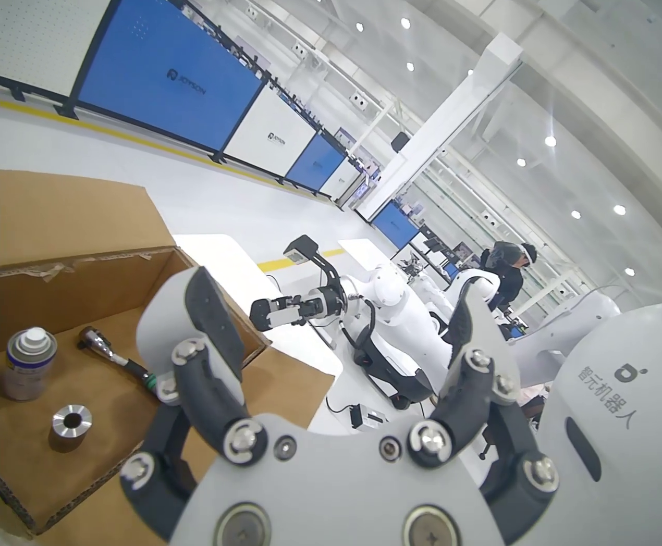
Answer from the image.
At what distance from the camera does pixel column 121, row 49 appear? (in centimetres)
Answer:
163.7
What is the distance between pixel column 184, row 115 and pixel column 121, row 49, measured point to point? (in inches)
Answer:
28.2
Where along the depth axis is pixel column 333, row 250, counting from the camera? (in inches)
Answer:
147.6
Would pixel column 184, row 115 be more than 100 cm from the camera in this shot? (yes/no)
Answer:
Yes
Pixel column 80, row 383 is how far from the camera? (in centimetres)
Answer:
32.9
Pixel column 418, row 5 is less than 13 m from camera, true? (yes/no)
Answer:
Yes
